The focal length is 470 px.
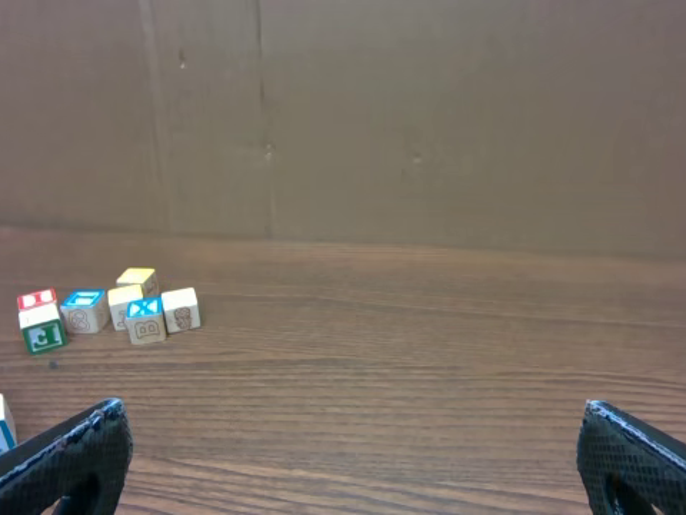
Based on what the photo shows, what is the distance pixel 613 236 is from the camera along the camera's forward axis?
1.895 ft

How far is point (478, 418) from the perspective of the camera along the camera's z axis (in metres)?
0.345

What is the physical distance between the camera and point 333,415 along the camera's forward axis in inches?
13.75

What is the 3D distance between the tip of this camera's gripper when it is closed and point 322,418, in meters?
0.266

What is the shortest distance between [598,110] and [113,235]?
2.128ft

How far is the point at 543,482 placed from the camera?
0.295 metres

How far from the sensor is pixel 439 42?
51.6 cm

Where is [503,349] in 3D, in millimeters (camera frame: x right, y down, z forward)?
(148, 85, 423)

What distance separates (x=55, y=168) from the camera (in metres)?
0.650

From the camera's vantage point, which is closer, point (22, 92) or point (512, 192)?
point (512, 192)

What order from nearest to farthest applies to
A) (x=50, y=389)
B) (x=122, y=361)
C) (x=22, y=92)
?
(x=50, y=389), (x=122, y=361), (x=22, y=92)

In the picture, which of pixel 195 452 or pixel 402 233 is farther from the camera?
pixel 402 233

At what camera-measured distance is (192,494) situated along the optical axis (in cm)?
29.0

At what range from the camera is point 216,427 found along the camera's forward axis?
13.37 inches

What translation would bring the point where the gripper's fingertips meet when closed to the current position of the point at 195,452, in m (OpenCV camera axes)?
(-0.103, 0.099, 0.223)

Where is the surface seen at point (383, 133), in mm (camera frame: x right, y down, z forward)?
(50, -152, 566)

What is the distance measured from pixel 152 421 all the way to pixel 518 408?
27.6cm

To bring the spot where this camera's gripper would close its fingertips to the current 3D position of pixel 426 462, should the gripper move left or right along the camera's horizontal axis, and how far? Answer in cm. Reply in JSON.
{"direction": "right", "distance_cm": 5.5}

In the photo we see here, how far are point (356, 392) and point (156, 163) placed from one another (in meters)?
0.433

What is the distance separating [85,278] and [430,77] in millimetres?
466

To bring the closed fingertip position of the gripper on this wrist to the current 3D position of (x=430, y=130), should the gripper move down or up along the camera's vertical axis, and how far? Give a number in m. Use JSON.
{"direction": "up", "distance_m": 0.187}

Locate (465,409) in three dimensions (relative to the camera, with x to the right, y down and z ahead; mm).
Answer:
(94, 117, 353)

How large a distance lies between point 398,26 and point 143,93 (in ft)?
1.071

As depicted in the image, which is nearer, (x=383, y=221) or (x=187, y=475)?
(x=187, y=475)

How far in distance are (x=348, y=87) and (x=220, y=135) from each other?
0.175 m

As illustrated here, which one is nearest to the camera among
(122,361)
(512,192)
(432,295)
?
(122,361)

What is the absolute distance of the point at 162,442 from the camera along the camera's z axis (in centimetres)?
32.6
